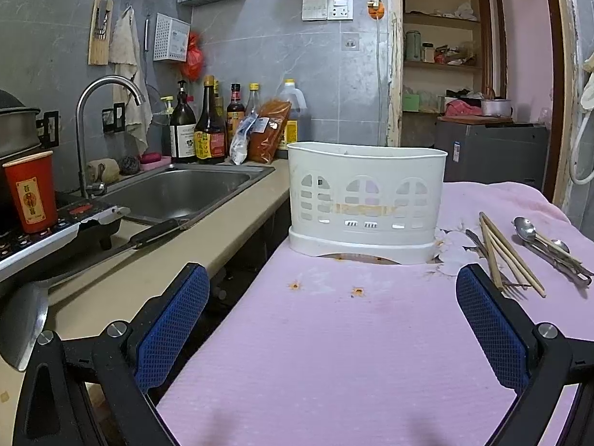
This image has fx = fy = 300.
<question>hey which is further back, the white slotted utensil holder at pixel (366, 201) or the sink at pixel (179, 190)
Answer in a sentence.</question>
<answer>The sink is deeper.</answer>
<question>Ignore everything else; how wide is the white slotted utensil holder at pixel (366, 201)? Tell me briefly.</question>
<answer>Around 179 millimeters across.</answer>
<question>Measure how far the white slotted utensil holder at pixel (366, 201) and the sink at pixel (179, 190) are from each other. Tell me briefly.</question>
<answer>Roughly 672 millimeters.</answer>
